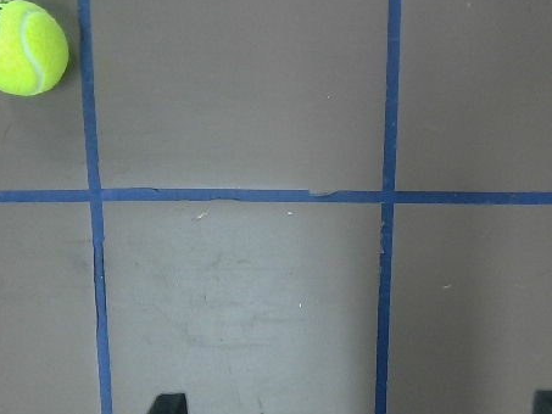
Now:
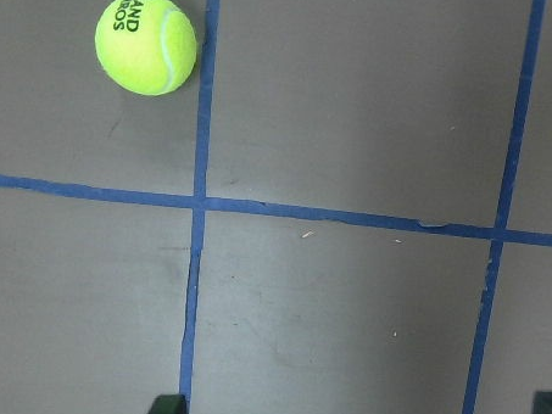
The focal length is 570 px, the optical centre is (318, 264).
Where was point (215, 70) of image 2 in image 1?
[93, 65]
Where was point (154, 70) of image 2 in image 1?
[21, 70]
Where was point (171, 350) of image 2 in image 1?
[87, 340]
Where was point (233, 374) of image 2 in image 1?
[149, 359]
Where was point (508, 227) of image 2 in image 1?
[396, 188]
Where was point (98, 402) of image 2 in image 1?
[24, 398]
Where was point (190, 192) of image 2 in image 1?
[85, 186]
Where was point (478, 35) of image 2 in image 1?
[340, 4]
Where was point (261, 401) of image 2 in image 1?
[179, 383]
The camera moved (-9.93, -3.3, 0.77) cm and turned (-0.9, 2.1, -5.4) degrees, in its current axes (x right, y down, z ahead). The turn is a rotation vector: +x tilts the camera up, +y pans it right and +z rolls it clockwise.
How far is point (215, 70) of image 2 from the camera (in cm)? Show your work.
Match in image 1: (93, 65)
Lens distortion: small
Without the rotation = (93, 65) rotated by (0.9, -2.1, 5.4) degrees = (88, 30)
Disparity in x = 88 - 215 = -127 px
Pixels from centre = 88 - 318 = -230 px
Depth = (focal length * move right - pixels from centre * move ahead) / disparity = (570 * (-9.93) - (-230) * 0.77) / (-127) = (-5660.1 - (-177.1)) / (-127) = -5483 / (-127) = 43.2 cm
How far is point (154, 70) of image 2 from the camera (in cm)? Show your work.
Match in image 1: (21, 70)
Lens distortion: small
Without the rotation = (21, 70) rotated by (0.9, -2.1, 5.4) degrees = (13, 27)
Disparity in x = 13 - 154 = -141 px
Pixels from centre = 13 - 318 = -305 px
Depth = (focal length * move right - pixels from centre * move ahead) / disparity = (570 * (-9.93) - (-305) * 0.77) / (-141) = (-5660.1 - (-234.85)) / (-141) = -5425.25 / (-141) = 38.5 cm
